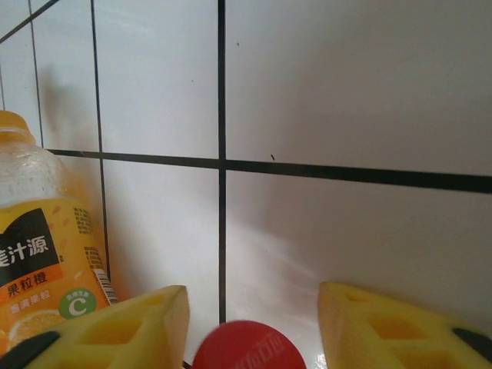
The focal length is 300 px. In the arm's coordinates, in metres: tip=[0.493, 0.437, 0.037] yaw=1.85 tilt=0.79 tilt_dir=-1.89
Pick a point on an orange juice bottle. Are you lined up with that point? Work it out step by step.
Orange juice bottle: pixel (38, 269)
Where the gripper would land if it went straight down: (283, 283)
Offset right in the picture ≈ -0.111 m
Offset up in the picture ≈ -0.006 m, ignoring height (the point only appears above the landing spot because of the viewpoint)
Picture right, in the arm's axes = (cos(yaw), sin(yaw)) = (cos(1.85), sin(1.85)) = (-0.276, 0.961)
Picture up, in the arm's axes = (-sin(yaw), cos(yaw)) = (-0.961, -0.276)
Move = offset right * picture right + offset up * picture up = -0.111 * (-0.276, 0.961) + (-0.006) * (-0.961, -0.276) = (0.036, -0.105) m
New position = tip + move = (0.493, 0.437) + (0.036, -0.105) = (0.529, 0.332) m
Distance to move = sqrt(0.036^2 + (-0.105)^2) = 0.111 m
Lined up (within 0.02 m)? 0.111 >= 0.02, so no
